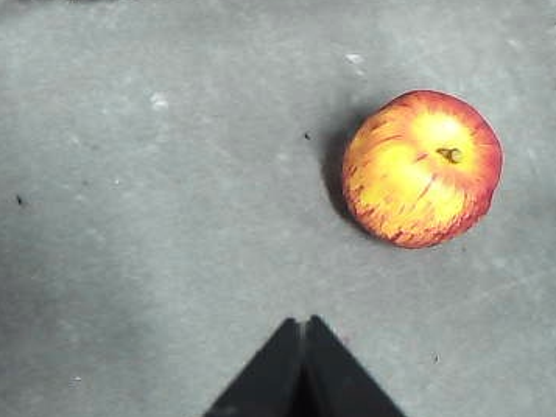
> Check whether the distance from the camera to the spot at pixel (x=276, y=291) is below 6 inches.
No
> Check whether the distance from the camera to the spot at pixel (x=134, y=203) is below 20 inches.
Yes
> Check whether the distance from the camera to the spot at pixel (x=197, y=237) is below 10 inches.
No
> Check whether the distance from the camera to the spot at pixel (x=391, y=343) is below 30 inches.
Yes
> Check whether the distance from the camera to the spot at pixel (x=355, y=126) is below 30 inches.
Yes
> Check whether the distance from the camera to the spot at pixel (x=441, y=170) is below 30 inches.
Yes
